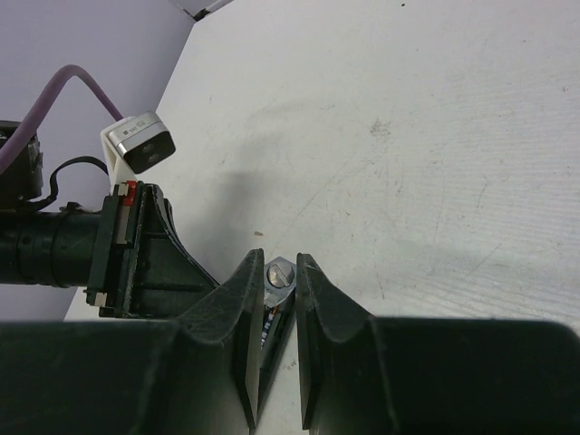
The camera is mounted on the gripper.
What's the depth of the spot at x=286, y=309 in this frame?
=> 24.5 centimetres
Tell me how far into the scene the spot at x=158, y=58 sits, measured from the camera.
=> 68.0 centimetres
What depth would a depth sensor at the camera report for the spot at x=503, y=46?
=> 21.2 centimetres
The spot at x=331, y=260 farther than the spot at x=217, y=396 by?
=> 18.6 centimetres
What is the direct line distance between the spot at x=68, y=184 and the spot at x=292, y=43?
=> 45.3 centimetres
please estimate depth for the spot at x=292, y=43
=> 38.7 centimetres
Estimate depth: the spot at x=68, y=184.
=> 59.9 centimetres
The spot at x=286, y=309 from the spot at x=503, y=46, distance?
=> 21.4 centimetres
